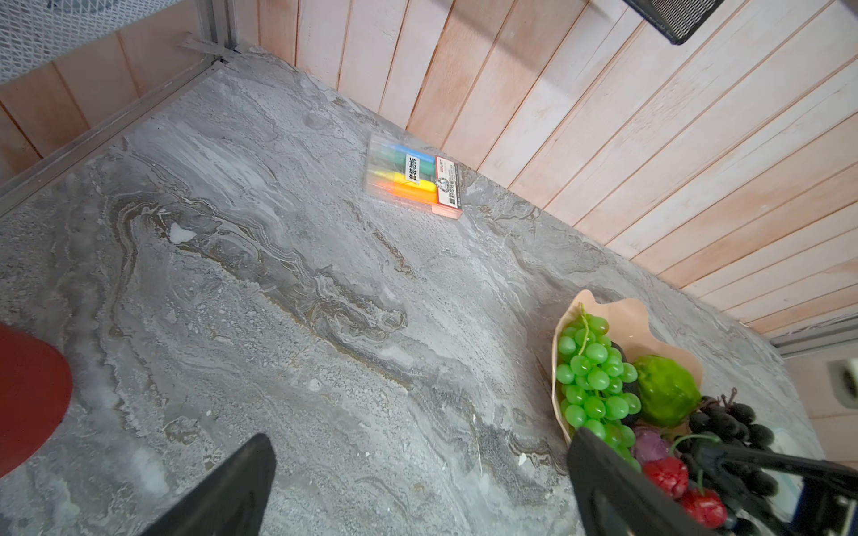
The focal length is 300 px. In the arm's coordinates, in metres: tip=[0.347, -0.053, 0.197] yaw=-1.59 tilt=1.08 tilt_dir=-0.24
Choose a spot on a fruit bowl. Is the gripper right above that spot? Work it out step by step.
Fruit bowl: pixel (627, 317)
Where the gripper would land: (334, 465)
Gap right in the picture ≈ 0.321 m
Gap up in the picture ≈ 0.149 m
Picture right, in the arm's axes = (cos(yaw), sin(yaw)) = (cos(-1.59), sin(-1.59)) = (-0.019, -1.000)
Picture up, in the arm's axes = (-sin(yaw), cos(yaw)) = (1.000, -0.019)
Move = gap right · picture right + gap up · picture up = 0.321 · (-0.019, -1.000) + 0.149 · (1.000, -0.019) = (0.143, -0.324) m
Goal = tip + move = (0.347, -0.053) + (0.143, -0.324) = (0.490, -0.377) m
Length of the move = √(0.143² + (-0.324)²) = 0.354 m
Lined up (within 0.02 m)? 0.354 ≥ 0.02, so no
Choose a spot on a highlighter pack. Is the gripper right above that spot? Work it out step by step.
Highlighter pack: pixel (415, 179)
Where the gripper would land: (334, 465)
Gap right in the picture ≈ 0.054 m
Gap up in the picture ≈ 0.306 m
Picture right, in the arm's axes = (cos(yaw), sin(yaw)) = (cos(-1.59), sin(-1.59)) = (-0.019, -1.000)
Picture up, in the arm's axes = (-sin(yaw), cos(yaw)) = (1.000, -0.019)
Move = gap right · picture right + gap up · picture up = 0.054 · (-0.019, -1.000) + 0.306 · (1.000, -0.019) = (0.305, -0.060) m
Goal = tip + move = (0.347, -0.053) + (0.305, -0.060) = (0.652, -0.113) m
Length of the move = √(0.305² + (-0.060)²) = 0.311 m
Lined up (within 0.02 m)? 0.311 ≥ 0.02, so no
